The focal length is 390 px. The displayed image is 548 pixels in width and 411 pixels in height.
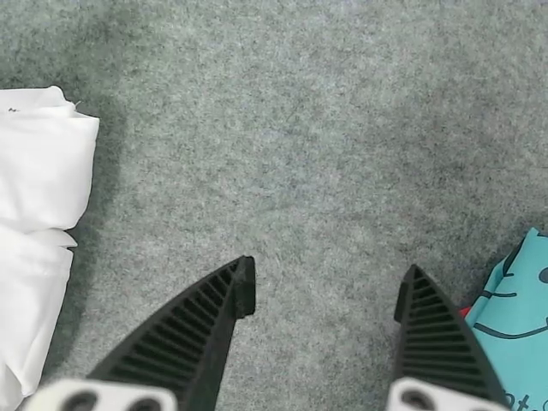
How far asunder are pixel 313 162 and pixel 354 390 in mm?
164

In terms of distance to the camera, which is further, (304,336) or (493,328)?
(304,336)

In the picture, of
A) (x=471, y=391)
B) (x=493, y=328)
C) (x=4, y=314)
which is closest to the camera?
(x=471, y=391)

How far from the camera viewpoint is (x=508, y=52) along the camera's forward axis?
10.68 inches

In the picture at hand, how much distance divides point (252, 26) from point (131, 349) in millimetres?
235

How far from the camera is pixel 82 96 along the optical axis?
260 millimetres

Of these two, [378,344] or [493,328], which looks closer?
[493,328]

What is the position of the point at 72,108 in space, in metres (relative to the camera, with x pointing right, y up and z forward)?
(-0.141, 0.066, 0.260)

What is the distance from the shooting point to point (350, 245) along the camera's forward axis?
271 mm

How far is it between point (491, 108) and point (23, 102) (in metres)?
0.320

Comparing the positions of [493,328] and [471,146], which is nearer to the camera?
[493,328]

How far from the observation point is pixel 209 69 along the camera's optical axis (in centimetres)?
26.3

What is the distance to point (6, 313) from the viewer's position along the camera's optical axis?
0.262m

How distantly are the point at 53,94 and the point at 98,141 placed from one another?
1.69 inches

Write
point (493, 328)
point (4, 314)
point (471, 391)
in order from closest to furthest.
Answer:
point (471, 391)
point (493, 328)
point (4, 314)

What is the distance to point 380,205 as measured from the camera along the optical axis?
271 mm

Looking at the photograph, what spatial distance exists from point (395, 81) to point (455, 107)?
4.6cm

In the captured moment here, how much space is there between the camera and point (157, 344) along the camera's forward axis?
0.091m

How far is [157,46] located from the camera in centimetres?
26.1

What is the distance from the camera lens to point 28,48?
0.845 ft

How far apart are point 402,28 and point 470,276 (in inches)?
7.11

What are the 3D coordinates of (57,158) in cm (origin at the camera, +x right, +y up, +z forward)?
(-15.1, 3.2, 26.0)

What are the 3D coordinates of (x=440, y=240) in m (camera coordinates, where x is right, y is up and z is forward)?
(0.111, -0.024, 0.273)
